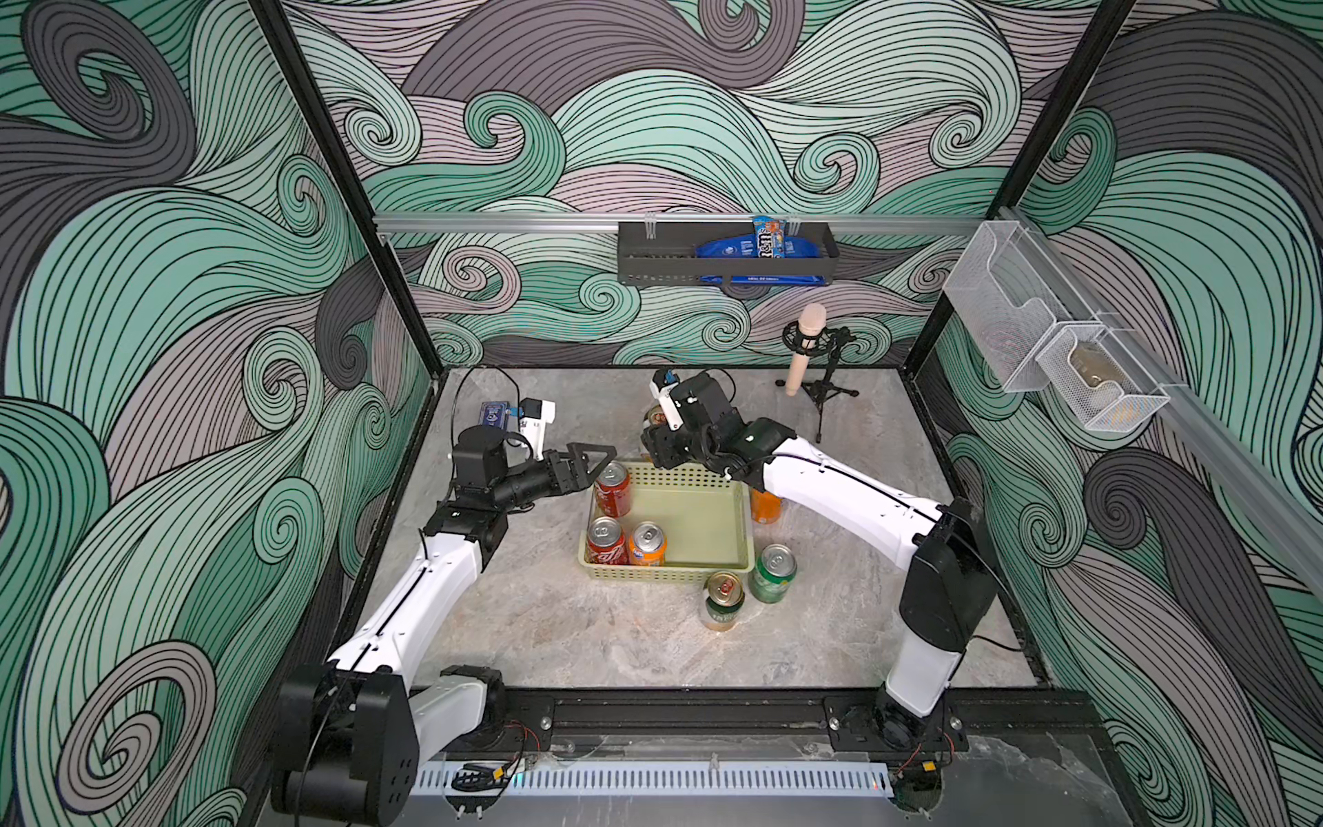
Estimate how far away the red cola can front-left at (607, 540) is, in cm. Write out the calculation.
Physical size ≈ 8.2 cm
Edges: (607, 515), (607, 566)
Size in the image = 566 − 515 = 51 px
Focal length ≈ 500 px
Distance from the camera = focal length × physical size ÷ size in the image = 500 × 8.2 ÷ 51 = 80.4 cm
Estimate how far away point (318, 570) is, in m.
0.846
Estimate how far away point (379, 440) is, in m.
1.035
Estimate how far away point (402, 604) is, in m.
0.481
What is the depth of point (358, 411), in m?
0.960
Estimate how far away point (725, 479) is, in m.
0.622
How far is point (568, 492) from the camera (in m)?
0.697
